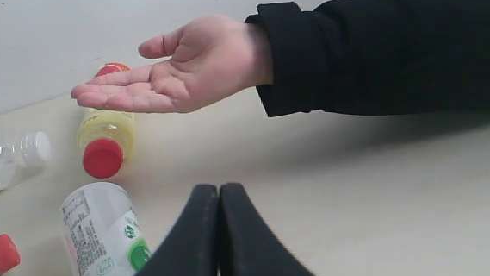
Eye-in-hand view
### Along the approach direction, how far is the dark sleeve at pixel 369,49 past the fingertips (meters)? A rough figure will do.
About 0.21 m.

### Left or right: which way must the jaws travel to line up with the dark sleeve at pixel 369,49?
Right.

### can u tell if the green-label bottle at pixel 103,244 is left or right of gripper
Left.

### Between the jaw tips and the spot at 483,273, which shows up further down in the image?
The spot at 483,273.

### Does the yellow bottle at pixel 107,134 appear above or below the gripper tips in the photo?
Above.

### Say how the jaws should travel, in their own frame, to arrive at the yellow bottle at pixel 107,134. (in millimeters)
114 mm to the left; 127 mm down; 322 mm forward.

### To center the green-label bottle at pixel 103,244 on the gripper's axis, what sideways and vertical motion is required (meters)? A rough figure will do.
0.08 m to the left; 0.13 m down.

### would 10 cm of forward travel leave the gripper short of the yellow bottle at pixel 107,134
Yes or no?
Yes.

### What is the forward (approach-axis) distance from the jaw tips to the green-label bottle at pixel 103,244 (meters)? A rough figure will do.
About 0.15 m.

